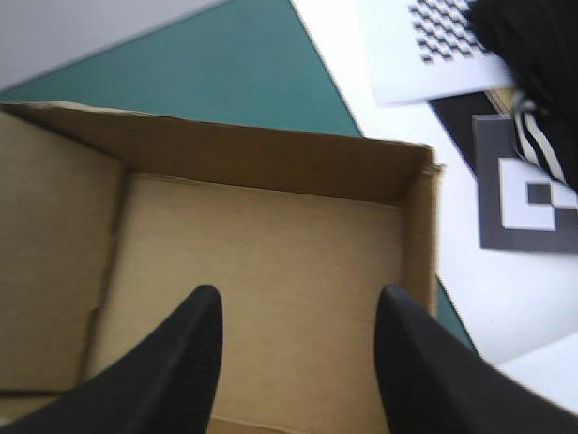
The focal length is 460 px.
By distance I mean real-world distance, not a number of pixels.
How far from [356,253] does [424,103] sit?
15.2 centimetres

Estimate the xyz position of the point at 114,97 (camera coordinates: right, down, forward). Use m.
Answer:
(-0.153, -0.106, 0.407)

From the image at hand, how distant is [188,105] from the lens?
40.1cm

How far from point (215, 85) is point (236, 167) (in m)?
0.109

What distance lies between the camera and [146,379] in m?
0.078

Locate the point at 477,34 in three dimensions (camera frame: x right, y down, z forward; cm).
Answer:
(17.2, -16.7, 41.9)

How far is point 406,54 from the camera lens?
16.54 inches

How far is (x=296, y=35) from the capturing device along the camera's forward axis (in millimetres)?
411

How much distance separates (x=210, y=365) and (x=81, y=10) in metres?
0.427

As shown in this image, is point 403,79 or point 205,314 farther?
point 403,79

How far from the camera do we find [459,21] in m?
0.425

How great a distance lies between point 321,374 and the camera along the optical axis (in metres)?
0.348

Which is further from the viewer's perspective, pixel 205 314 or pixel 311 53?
pixel 311 53

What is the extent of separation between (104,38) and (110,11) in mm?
28

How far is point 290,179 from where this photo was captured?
1.128 ft

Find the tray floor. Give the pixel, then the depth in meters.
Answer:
(265, 256), 0.372 meters

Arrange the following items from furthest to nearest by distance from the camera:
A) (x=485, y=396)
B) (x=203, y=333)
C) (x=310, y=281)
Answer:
1. (x=310, y=281)
2. (x=203, y=333)
3. (x=485, y=396)

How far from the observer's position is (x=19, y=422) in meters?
0.065

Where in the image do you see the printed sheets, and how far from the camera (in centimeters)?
(442,40), 42.2 centimeters
